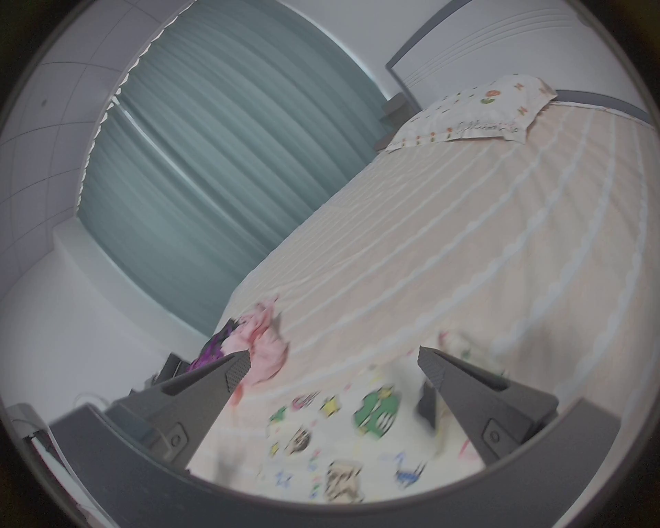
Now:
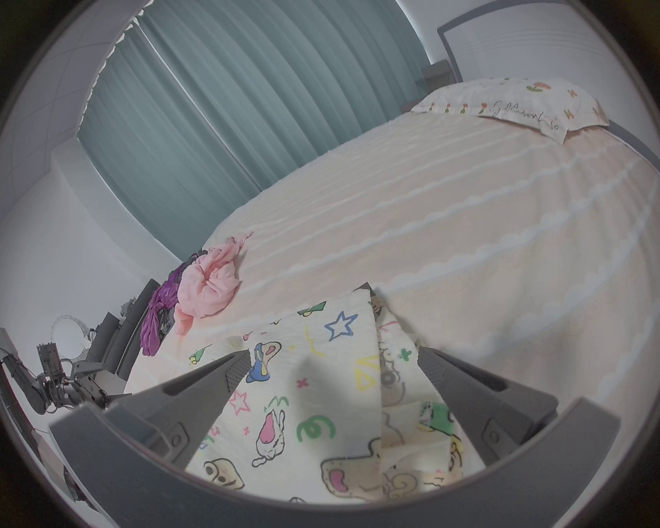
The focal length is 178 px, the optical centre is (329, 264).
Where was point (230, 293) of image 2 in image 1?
[282, 355]
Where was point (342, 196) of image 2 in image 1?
[359, 247]
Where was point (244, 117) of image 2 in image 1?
[238, 187]
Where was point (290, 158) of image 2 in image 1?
[289, 218]
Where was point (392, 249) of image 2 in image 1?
[424, 284]
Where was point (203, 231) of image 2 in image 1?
[217, 300]
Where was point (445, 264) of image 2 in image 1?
[468, 284]
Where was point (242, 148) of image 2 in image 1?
[242, 216]
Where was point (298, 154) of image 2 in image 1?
[296, 213]
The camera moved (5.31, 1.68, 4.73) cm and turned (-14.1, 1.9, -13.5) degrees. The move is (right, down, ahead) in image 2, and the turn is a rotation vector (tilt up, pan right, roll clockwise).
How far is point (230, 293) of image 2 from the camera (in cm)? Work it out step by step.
Match in image 1: (282, 355)
Lens distortion: too large to triangulate
Depth ≈ 32.1 cm
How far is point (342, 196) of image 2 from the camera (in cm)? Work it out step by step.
Match in image 1: (359, 247)
Lens distortion: small
With the camera's turn undone = (359, 247) rotated by (14.1, -1.9, 13.5) degrees = (363, 209)
Parallax in x = 363 − 342 = 21 px
Pixels from centre = 363 − 329 = 34 px
Depth = (focal length × move right − pixels from centre × move ahead) / parallax = (178 × 5.31 − 34 × 4.73) / 21 = (945.18 − 160.82) / 21 = 784.36 / 21 = 37.4 cm
